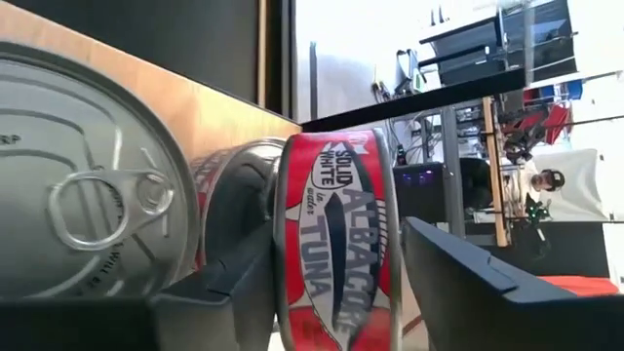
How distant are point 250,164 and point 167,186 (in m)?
0.040

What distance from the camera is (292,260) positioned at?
87 mm

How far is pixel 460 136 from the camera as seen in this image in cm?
297.6

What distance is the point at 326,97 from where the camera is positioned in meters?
2.033

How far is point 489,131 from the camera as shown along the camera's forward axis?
258.9 cm

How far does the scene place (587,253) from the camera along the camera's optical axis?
103.01 inches

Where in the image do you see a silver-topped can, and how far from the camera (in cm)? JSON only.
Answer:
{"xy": [97, 196], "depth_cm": 8.2}

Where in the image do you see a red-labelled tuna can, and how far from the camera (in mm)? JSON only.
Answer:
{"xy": [336, 244], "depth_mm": 87}

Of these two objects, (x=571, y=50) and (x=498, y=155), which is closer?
(x=498, y=155)

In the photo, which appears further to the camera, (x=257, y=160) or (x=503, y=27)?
(x=503, y=27)

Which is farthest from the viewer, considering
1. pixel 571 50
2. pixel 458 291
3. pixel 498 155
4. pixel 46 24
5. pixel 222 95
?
pixel 571 50

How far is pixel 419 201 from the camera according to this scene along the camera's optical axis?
8.153 feet

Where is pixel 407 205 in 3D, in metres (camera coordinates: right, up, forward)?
(0.710, -0.226, 2.535)

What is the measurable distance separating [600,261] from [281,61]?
3392mm

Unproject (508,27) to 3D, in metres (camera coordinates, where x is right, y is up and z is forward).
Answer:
(1.855, 1.457, 3.063)

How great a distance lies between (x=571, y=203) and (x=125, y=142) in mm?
3460

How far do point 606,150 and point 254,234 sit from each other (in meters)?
3.698

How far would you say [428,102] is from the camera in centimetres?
21.3

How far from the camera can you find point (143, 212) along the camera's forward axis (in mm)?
92

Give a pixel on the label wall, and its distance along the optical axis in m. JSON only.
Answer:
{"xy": [331, 196], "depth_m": 0.090}
